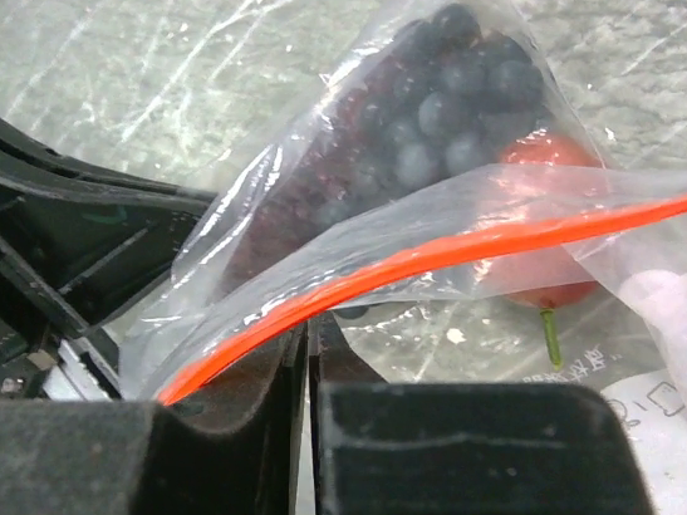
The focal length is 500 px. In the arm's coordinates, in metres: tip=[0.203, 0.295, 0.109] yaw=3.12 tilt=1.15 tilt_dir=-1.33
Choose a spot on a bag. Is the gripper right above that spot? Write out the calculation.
Bag: at (440, 177)
Where the gripper would land: (426, 329)
Gap right in the picture ≈ 0.028 m
Gap up in the picture ≈ 0.052 m
Picture right, in the arm's axes = (cos(yaw), sin(yaw)) = (cos(3.12), sin(3.12)) = (-1.000, 0.022)
Picture up, in the arm's axes = (-sin(yaw), cos(yaw)) = (-0.022, -1.000)
Move = gap right × picture right + gap up × picture up = 0.028 × (-1.000, 0.022) + 0.052 × (-0.022, -1.000) = (-0.029, -0.051) m
New position = tip + move = (0.203, 0.295) + (-0.029, -0.051) = (0.174, 0.244) m
Length of the move = √((-0.029)² + (-0.051)²) = 0.059 m
Lined up (within 0.02 m)? 0.059 ≥ 0.02, so no
